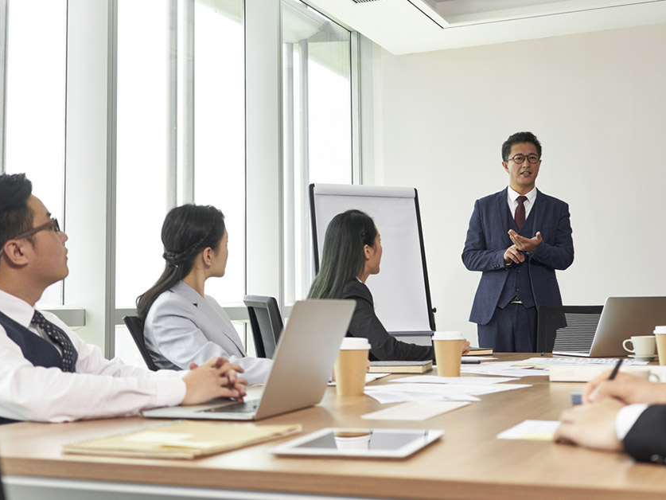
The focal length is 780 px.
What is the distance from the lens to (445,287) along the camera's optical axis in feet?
20.6

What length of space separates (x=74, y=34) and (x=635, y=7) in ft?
12.1

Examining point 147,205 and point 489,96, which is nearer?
point 147,205

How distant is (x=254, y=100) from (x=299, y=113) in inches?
26.9

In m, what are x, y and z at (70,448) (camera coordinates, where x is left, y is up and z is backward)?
(0.36, -0.27, -1.09)

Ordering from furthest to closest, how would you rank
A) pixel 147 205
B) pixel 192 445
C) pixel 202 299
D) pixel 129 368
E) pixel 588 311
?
pixel 147 205 → pixel 588 311 → pixel 202 299 → pixel 129 368 → pixel 192 445

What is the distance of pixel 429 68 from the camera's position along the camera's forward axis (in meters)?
6.35

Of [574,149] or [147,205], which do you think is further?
[574,149]

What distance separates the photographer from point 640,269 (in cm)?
569

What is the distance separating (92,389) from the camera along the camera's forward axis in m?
1.45

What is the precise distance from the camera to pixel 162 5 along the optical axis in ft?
14.7

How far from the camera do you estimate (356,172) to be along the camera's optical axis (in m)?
6.55

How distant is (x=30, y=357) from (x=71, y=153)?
2404mm

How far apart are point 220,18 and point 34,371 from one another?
396 cm

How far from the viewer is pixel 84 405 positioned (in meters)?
1.44

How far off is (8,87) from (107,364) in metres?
2.10

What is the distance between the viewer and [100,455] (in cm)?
106

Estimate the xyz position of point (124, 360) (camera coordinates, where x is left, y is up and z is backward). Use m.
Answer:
(1.10, -0.58, -4.21)

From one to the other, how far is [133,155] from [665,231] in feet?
12.5

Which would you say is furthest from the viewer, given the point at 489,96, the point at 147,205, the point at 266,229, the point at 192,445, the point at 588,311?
the point at 489,96

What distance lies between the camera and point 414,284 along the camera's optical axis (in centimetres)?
469

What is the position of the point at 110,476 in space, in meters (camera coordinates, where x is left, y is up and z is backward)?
(0.28, -0.28, -1.00)

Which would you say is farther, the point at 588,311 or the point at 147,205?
the point at 147,205
